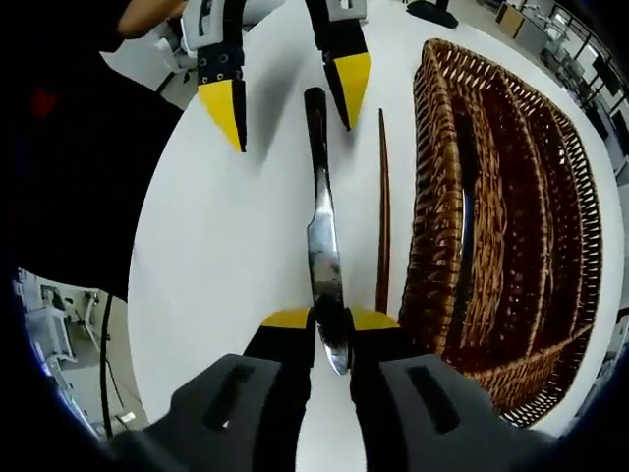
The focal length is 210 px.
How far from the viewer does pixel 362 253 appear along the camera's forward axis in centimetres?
12.8

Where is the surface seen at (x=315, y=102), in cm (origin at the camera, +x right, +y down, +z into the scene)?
(-0.7, -8.8, 13.9)

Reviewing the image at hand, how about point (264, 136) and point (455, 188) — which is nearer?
point (455, 188)

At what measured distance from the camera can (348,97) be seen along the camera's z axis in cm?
10.6

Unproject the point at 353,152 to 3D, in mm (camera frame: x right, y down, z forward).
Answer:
(20, -48, 145)

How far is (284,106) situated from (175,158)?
0.116 m

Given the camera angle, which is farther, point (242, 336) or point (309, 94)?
point (309, 94)

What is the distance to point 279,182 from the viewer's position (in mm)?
139

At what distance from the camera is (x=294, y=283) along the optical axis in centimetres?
12.3

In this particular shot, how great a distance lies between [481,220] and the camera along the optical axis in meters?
0.123

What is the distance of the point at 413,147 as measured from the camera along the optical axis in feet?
0.481

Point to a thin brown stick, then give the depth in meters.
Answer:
[384,211], 0.135 meters

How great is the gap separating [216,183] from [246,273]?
7.3 centimetres

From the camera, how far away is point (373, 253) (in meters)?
0.129

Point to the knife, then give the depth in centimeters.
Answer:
(320, 236), 12.3 centimeters

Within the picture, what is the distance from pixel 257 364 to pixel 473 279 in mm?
139

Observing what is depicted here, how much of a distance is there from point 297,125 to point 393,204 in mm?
95

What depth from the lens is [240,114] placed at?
0.104 m

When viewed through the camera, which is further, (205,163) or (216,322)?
(205,163)
